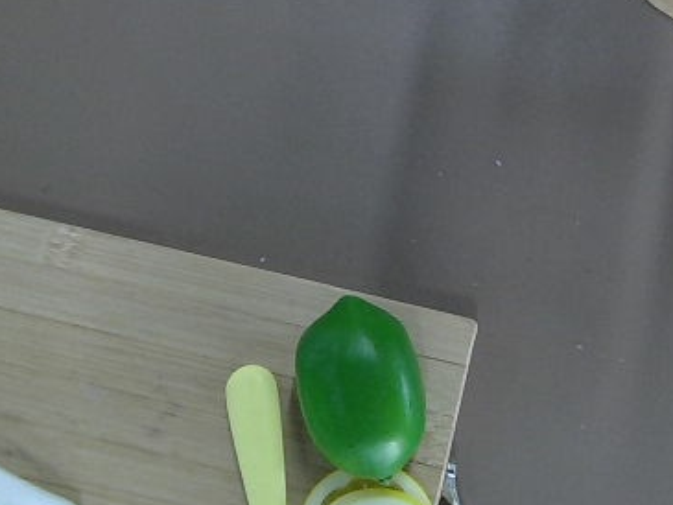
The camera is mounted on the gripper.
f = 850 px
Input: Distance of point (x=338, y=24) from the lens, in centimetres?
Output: 40.3cm
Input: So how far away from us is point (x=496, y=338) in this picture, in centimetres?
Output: 38.1cm
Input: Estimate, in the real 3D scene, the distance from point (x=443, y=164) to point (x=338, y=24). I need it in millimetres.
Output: 84mm
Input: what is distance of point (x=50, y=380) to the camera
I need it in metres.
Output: 0.389m
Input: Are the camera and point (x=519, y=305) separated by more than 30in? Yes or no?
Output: No
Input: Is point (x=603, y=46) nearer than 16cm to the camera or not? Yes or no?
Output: No
